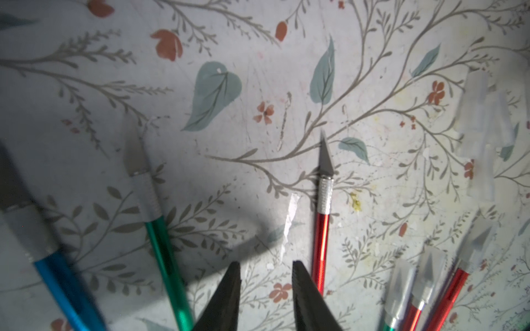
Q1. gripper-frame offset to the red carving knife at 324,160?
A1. 3.6 cm to the right, 4.1 cm up and 3.7 cm forward.

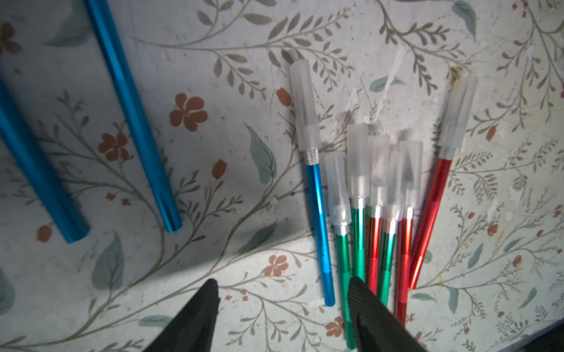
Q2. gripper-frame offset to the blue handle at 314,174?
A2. 1.8 cm to the right, 4.0 cm up and 3.5 cm forward.

